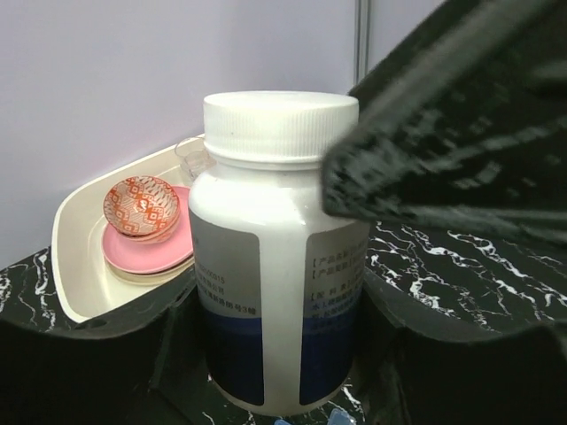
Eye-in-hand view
Of pixel (150, 247) and pixel (274, 345), which has the smaller depth?
Answer: Pixel (274, 345).
For this image, determine the depth of pixel (44, 32).
Answer: 484 mm.
How far back from the lens is pixel (221, 412)?
Answer: 444 mm.
Camera-to-pixel (60, 231) range?
Answer: 579 mm.
Out of pixel (291, 66) and pixel (73, 113), which is closer in?
Answer: Pixel (73, 113).
Measure the straight-line distance from pixel (291, 66) to pixel (274, 345).
Answer: 757 mm.
